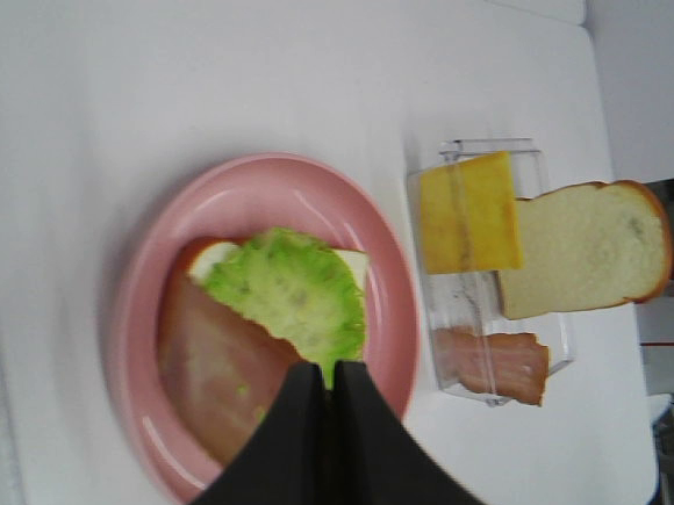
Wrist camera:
**The ham at x=520, y=360 — how wide is it in reality?
(A) 0.015 m (B) 0.039 m (C) 0.024 m (D) 0.009 m**
(B)

**Which is nearest the camera out of the ham at x=520, y=360 and the bread slice?
(A) the ham (B) the bread slice**
(A)

**Please estimate how far the ham at x=520, y=360 lies from the bread slice at x=595, y=238.
(A) 0.039 m (B) 0.074 m (C) 0.140 m (D) 0.021 m**
(C)

**How far does the camera sit from the plate?
(A) 0.333 m (B) 0.522 m (C) 0.212 m (D) 0.135 m**
(A)

